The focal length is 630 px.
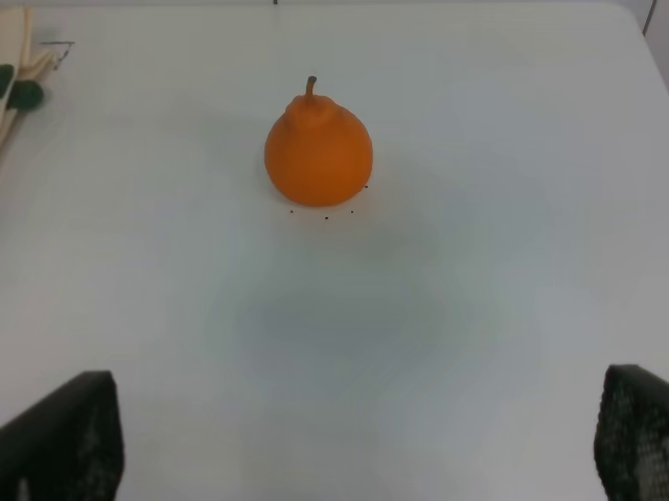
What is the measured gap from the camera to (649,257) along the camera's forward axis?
1.521 ft

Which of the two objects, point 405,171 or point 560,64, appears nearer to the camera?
point 405,171

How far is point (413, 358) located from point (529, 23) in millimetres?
433

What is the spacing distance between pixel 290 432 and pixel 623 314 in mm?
235

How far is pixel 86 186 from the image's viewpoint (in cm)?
50.7

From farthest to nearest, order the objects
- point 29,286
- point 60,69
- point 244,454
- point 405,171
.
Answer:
point 60,69
point 405,171
point 29,286
point 244,454

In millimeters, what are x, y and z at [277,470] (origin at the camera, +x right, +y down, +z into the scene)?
(-33, 123, 359)

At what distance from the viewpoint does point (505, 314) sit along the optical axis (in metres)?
0.43

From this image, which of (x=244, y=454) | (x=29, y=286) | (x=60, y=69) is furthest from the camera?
(x=60, y=69)

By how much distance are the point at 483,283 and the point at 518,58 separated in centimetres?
28.8

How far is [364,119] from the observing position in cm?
56.6

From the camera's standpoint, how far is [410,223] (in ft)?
1.59

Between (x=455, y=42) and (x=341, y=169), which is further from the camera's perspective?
(x=455, y=42)

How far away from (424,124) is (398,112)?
0.03 meters

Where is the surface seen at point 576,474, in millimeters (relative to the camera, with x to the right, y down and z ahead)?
(134, 125, 359)

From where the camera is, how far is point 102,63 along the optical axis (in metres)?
0.62

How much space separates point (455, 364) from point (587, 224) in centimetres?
16.7

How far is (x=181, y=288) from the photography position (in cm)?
44.2

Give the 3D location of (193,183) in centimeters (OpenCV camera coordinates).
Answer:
(-11.4, -5.5, 51.1)

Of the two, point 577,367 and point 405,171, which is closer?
point 577,367

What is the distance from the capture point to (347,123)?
46.8 centimetres

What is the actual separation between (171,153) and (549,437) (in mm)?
360

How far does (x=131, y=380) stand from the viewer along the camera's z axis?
1.298ft
